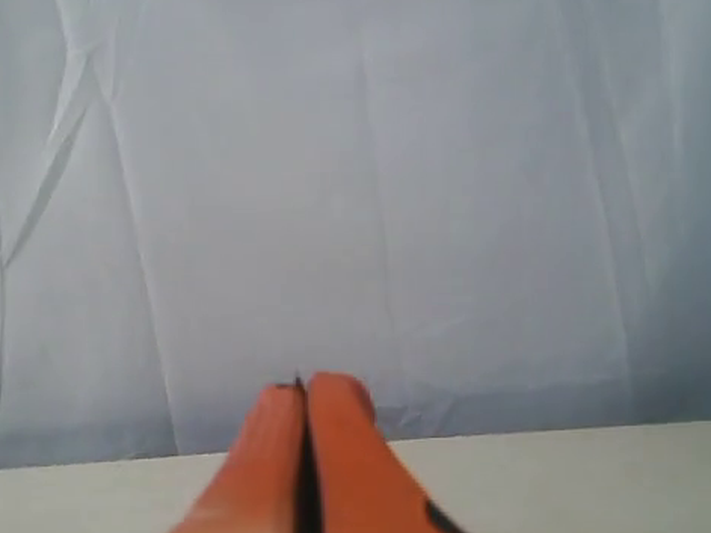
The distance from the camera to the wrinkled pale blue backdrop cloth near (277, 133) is 69.9 cm.
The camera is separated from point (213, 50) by 67.9 cm.
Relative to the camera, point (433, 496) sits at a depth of 63.4 cm.
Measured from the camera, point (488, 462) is 67.6 cm away.
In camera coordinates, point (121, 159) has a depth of 71.0 cm.
